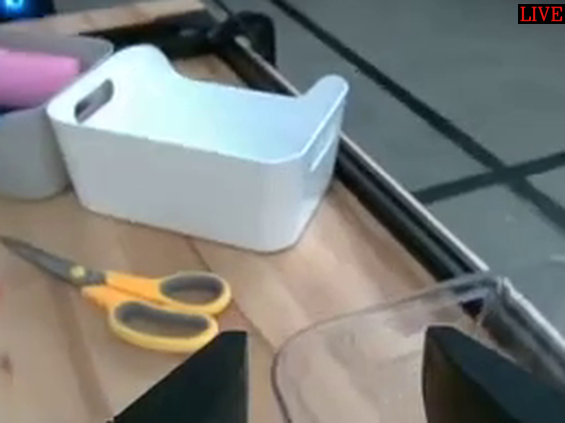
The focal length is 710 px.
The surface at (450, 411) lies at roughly 3.7 inches from the camera.
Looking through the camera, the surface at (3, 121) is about 20.2 inches away.
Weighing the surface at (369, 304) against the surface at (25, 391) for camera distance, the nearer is the surface at (25, 391).
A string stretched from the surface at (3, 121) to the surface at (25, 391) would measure 8.1 inches.
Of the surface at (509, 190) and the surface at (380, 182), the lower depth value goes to the surface at (380, 182).
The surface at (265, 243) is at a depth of 19.7 inches.
